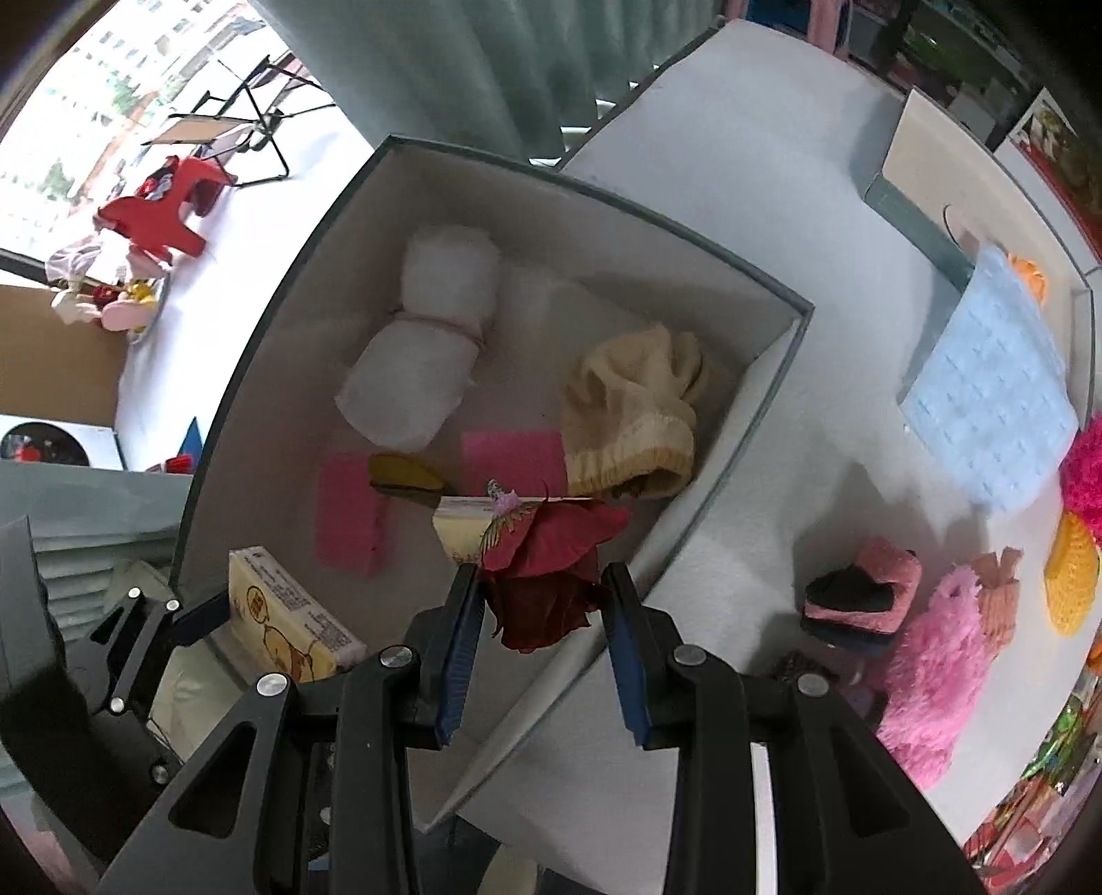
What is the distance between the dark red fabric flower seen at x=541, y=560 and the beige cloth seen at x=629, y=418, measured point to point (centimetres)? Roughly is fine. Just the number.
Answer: 8
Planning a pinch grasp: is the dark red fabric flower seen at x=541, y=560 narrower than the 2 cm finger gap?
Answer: Nope.
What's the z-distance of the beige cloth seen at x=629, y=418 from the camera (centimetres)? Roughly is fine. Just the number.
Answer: 16
